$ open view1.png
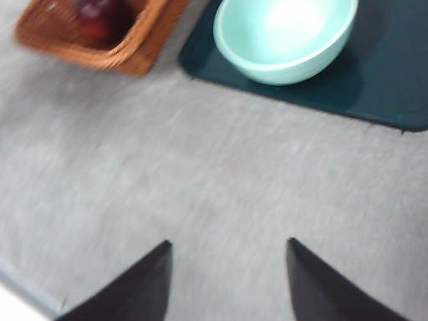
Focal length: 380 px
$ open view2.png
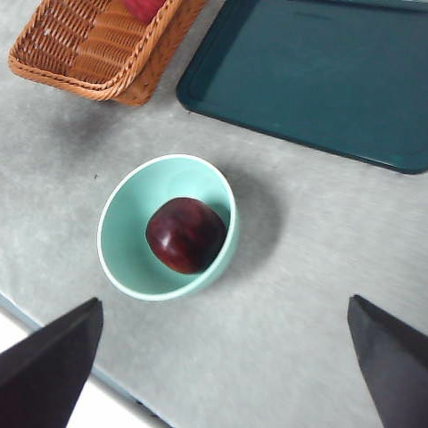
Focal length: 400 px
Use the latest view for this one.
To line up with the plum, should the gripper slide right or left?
left
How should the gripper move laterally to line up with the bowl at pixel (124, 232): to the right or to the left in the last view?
left
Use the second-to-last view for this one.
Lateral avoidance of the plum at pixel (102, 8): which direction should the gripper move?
right
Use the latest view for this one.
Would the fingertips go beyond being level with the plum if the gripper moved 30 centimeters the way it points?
yes
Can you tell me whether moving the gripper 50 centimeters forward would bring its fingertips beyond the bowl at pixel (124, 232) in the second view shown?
yes
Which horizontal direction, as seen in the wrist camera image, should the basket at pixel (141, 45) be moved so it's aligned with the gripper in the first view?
right
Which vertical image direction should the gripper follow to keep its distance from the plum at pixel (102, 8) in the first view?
down
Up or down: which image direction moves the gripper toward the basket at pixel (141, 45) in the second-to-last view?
up
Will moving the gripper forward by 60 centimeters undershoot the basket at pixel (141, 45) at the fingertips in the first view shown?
no
